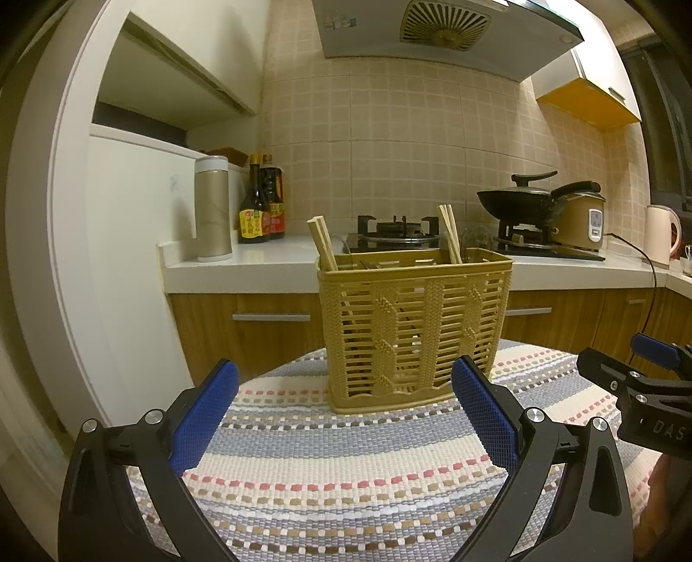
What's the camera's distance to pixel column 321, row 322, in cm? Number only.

44.4

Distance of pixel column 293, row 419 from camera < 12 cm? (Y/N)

N

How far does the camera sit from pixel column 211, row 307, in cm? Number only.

44.8

